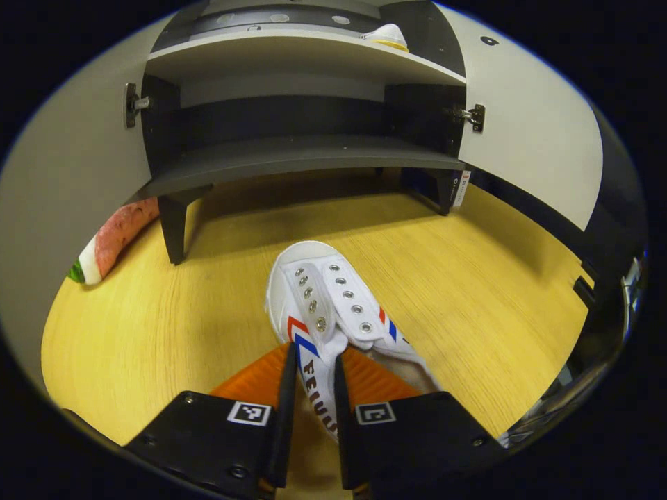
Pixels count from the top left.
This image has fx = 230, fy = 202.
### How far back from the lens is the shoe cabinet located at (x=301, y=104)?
~35.4 centimeters

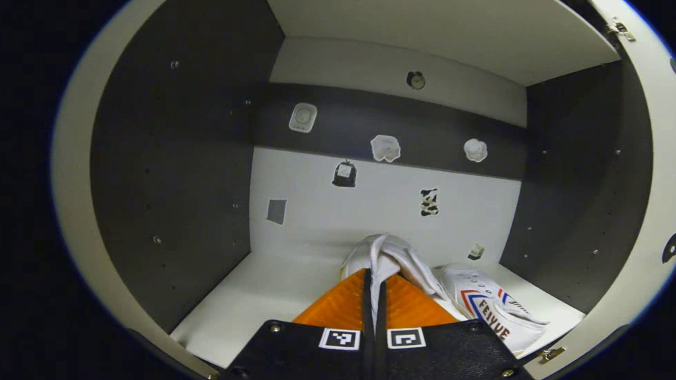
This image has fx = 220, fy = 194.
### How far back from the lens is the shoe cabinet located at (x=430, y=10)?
~16.6 centimeters

